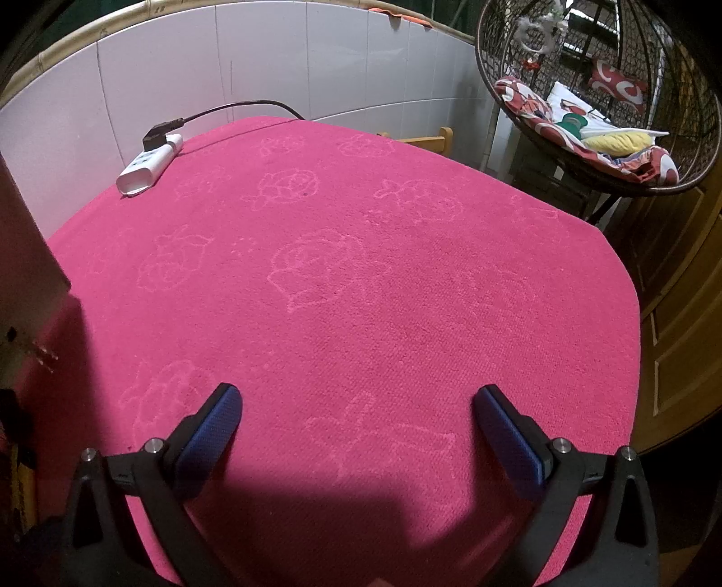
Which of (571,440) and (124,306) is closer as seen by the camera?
(571,440)

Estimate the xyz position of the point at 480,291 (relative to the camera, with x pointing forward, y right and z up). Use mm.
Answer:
(148, 70, 7)

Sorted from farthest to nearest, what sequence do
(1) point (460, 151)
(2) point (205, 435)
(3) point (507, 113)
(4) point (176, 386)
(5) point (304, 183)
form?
(1) point (460, 151) > (3) point (507, 113) > (5) point (304, 183) > (4) point (176, 386) > (2) point (205, 435)

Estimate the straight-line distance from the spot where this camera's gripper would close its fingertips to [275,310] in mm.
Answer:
56

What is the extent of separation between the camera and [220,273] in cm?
15.5

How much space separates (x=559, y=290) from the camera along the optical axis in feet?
0.490

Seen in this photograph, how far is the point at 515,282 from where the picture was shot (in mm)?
153

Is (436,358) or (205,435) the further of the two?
(436,358)

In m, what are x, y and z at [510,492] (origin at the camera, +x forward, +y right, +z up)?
(0.085, 0.065, -0.081)

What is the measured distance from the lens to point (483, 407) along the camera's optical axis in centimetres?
10.1

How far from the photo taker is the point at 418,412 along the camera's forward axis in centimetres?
11.0

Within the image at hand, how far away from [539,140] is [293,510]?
99.4cm

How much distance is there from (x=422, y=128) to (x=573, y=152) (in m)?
0.557

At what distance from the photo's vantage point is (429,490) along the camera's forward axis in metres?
0.090

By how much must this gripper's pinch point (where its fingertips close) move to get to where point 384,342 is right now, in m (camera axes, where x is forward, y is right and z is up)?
(0.001, 0.011, 0.019)

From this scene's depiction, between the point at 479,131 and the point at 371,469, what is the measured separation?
1.820m

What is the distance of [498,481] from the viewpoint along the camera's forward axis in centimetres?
8.9

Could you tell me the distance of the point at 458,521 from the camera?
0.080m

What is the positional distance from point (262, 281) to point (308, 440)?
0.090 m

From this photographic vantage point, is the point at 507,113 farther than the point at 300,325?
Yes

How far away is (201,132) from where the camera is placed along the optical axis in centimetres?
34.3

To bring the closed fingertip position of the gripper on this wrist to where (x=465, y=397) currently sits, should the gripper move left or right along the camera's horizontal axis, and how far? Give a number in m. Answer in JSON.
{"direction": "right", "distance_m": 0.047}

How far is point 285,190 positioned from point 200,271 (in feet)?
0.323

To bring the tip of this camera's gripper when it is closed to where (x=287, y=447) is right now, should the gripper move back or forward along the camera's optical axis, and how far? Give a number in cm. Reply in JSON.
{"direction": "back", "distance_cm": 2.9}

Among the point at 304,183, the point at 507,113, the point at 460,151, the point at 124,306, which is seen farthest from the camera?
the point at 460,151

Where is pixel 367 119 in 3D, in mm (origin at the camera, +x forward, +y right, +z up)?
(644, 25, 507)
